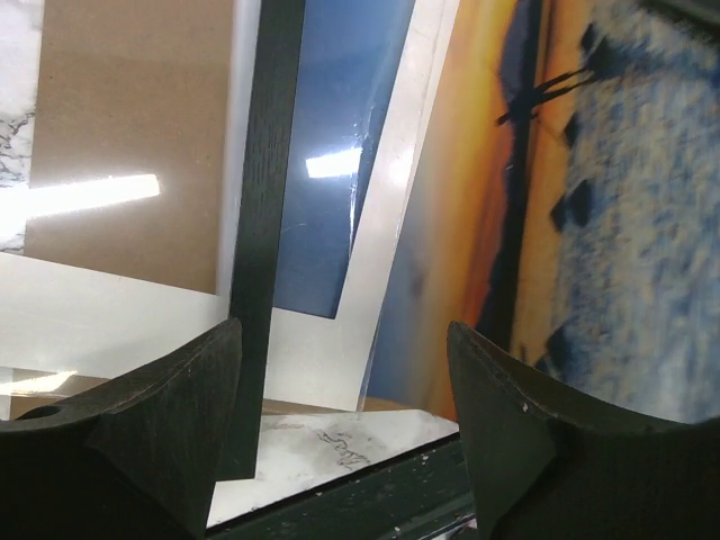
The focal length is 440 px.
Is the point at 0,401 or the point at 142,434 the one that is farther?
the point at 0,401

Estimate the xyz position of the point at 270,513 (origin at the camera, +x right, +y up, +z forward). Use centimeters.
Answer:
(-5.4, -13.8, 25.4)

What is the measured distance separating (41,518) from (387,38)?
0.874ft

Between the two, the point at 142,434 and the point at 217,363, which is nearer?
the point at 142,434

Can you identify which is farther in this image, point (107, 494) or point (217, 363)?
point (217, 363)

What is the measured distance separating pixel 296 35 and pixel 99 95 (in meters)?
0.103

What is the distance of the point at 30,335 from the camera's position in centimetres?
20.0

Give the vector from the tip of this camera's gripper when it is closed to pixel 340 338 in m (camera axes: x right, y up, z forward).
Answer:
(-0.007, -0.018, 0.110)

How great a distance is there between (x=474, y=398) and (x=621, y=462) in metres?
0.064

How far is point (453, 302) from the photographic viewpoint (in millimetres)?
290

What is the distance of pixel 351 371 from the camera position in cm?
26.4

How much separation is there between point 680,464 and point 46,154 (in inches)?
9.58

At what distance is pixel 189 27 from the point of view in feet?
0.704

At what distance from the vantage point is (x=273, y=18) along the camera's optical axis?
0.229m

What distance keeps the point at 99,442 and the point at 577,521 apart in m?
0.074

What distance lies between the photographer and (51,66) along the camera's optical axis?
0.195m

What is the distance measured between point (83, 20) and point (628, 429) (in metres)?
0.254

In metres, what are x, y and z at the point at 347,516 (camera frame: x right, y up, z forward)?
(-0.010, -0.151, 0.274)

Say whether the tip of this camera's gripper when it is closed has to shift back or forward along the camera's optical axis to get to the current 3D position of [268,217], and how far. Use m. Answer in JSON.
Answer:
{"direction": "forward", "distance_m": 0.085}

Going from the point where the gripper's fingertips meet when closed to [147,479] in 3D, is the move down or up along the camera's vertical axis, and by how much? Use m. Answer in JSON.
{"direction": "down", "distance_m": 0.021}

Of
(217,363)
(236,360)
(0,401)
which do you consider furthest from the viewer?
(0,401)

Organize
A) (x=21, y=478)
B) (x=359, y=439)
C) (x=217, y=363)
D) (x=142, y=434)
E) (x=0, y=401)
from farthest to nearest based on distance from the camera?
(x=359, y=439), (x=0, y=401), (x=217, y=363), (x=142, y=434), (x=21, y=478)

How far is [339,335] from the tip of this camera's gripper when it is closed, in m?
0.111

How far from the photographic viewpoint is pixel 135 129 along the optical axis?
8.24 inches

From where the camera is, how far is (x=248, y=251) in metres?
0.231

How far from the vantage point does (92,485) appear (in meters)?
0.068

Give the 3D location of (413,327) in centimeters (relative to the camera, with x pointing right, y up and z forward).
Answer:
(3.1, -3.3, 27.9)
